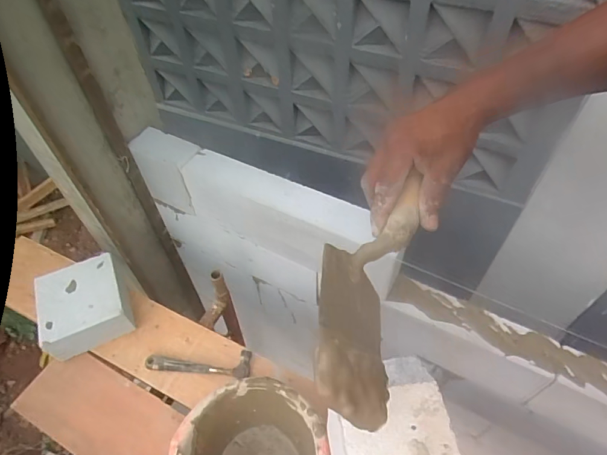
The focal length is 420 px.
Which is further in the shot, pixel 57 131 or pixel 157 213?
pixel 157 213

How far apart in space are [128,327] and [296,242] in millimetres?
501

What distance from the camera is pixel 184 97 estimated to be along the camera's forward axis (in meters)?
1.95

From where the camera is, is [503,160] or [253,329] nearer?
[503,160]

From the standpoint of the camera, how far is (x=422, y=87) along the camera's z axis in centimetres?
131.6

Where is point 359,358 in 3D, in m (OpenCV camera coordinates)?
(0.042, 0.098, 0.315)

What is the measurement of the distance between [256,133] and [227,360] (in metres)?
1.08

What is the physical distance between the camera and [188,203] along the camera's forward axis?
130.5 centimetres

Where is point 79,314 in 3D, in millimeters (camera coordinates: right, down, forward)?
(-571, 221, 1073)

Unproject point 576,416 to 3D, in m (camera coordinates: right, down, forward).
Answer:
(0.688, 0.476, 1.059)

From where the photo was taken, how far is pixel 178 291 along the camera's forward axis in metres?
1.74

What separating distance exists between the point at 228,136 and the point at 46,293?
106.6 centimetres

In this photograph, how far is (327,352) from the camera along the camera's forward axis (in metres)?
0.29

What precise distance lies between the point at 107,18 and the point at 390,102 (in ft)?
2.92

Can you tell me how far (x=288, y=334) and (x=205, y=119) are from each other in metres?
1.05

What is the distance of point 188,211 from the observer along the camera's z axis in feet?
4.40

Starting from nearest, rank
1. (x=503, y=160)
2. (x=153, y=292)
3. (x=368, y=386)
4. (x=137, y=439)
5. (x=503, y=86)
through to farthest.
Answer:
(x=368, y=386)
(x=503, y=86)
(x=137, y=439)
(x=503, y=160)
(x=153, y=292)

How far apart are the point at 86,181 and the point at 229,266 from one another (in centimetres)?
52.8

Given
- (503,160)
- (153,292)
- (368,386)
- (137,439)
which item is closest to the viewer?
(368,386)

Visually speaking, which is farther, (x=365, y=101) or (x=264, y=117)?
(x=264, y=117)

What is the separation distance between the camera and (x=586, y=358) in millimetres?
984

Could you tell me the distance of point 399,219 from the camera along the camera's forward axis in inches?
15.00

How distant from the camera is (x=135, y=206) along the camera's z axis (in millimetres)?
1398
